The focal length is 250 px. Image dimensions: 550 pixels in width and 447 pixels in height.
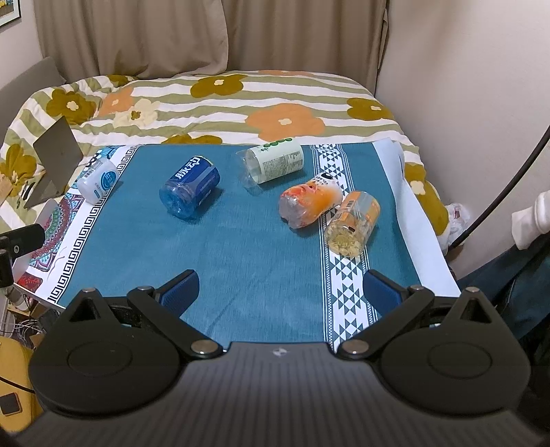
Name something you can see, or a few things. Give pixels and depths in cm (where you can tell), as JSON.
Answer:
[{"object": "table", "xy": [241, 268], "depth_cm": 33.9}, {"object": "white cup", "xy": [98, 177], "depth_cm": 38.0}, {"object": "yellow cup", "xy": [352, 224], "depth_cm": 31.8}, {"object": "peach cup", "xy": [308, 201], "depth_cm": 34.8}, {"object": "clear green-labelled cup", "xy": [272, 163]}, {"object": "toppled blue cup", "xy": [190, 192], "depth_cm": 35.9}]

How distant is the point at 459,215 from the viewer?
2.377 feet

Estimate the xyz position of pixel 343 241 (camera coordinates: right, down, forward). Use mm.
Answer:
(87, 41, 332)

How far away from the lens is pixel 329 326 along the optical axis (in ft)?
0.94

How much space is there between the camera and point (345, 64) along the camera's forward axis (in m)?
1.36

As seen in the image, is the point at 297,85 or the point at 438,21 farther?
the point at 297,85

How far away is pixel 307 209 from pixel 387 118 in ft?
2.63

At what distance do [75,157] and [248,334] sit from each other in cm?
98.0

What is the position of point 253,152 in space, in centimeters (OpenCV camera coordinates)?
(-3.9, -9.3, 40.3)

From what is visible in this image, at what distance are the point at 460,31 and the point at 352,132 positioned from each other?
2.039 feet

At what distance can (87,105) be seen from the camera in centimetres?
102.9

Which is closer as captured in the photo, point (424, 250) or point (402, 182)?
point (424, 250)

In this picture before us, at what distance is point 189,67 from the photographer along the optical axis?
1.29 m

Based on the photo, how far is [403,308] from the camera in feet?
0.23

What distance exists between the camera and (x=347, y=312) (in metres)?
0.30

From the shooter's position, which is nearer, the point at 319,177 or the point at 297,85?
the point at 319,177

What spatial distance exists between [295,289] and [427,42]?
3.703ft

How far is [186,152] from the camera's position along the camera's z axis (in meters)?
0.50
